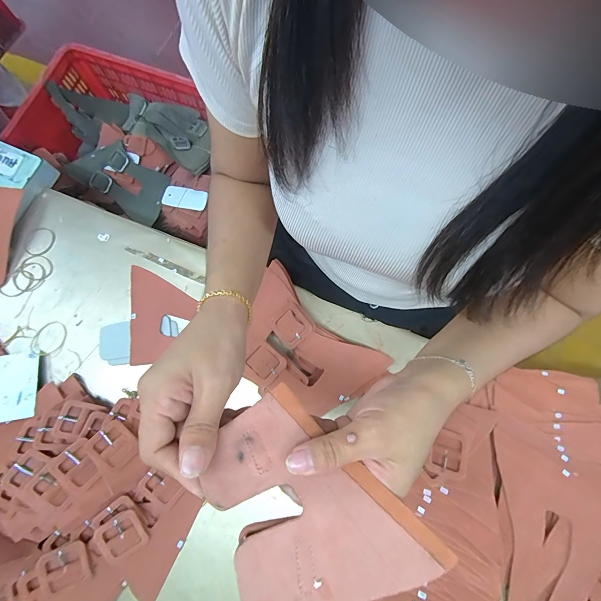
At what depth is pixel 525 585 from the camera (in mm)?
389

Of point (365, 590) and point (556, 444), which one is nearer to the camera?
point (365, 590)

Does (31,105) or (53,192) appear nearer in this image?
(53,192)

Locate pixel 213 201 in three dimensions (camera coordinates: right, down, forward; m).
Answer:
(-0.093, -0.105, 0.351)

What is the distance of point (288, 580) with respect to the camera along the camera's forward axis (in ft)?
0.613

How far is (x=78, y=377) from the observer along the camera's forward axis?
0.464m

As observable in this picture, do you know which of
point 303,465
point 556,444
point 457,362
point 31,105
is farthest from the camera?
point 31,105

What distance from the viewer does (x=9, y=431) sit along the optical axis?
42.8cm

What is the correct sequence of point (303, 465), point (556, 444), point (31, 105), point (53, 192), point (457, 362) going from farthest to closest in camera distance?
point (31, 105) > point (53, 192) > point (556, 444) > point (457, 362) > point (303, 465)

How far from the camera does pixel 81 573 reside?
1.227ft

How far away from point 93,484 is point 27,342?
9.11 inches

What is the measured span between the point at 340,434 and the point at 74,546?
38.4 centimetres

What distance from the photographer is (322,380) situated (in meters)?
0.435

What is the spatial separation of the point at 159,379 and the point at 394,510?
0.163 m

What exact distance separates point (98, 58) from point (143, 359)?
2.565 ft

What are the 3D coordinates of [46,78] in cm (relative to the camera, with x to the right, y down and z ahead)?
(-60.9, -53.1, 78.7)

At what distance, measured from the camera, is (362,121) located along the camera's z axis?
0.648 ft

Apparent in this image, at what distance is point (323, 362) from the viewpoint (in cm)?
43.5

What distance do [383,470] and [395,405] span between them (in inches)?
1.62

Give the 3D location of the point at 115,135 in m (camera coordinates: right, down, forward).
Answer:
(-0.464, -0.413, 0.822)

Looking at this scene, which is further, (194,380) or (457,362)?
(457,362)

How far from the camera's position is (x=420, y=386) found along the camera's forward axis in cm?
22.6

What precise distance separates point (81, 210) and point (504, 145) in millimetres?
580
